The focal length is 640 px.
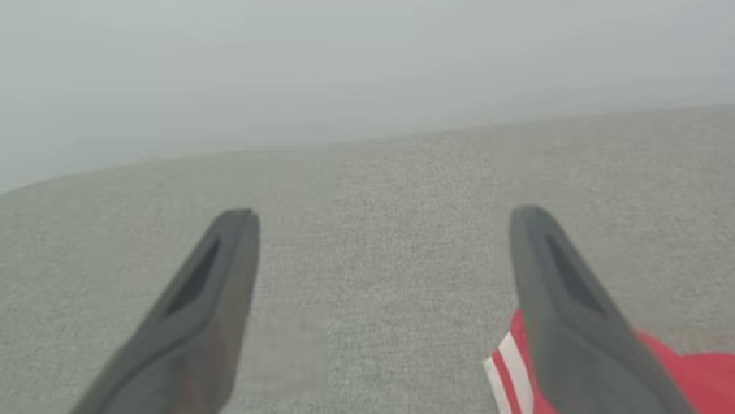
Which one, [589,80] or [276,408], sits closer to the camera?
[276,408]

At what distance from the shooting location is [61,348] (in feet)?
1.078

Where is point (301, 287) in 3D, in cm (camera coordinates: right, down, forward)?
(-3.4, 4.1, 33.5)

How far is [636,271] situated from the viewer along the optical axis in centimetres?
30.5

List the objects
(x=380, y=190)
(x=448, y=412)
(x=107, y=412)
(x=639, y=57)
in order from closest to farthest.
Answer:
(x=107, y=412), (x=448, y=412), (x=380, y=190), (x=639, y=57)

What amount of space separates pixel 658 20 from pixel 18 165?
0.675 metres

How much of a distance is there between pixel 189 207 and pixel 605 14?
40.5 centimetres

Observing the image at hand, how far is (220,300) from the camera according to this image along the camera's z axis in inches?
3.43

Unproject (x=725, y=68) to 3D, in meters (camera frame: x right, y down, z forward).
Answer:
(0.348, -0.135, 0.586)

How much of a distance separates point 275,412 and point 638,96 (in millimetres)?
494

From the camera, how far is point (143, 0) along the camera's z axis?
587mm

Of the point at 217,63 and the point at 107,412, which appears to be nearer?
the point at 107,412

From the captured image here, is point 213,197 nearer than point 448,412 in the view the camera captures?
No

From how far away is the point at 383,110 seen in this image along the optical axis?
0.632 m

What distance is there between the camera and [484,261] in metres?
0.329

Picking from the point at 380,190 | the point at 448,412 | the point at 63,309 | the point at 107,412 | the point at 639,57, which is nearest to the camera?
the point at 107,412

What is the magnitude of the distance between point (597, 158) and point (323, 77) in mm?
305

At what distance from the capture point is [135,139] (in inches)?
26.54

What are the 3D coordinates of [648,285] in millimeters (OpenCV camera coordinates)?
(134, 37, 295)

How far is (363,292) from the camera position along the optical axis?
0.324 m

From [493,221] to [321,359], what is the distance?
4.99 inches

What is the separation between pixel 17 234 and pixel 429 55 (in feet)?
1.221

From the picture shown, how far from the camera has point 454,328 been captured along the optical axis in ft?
0.966
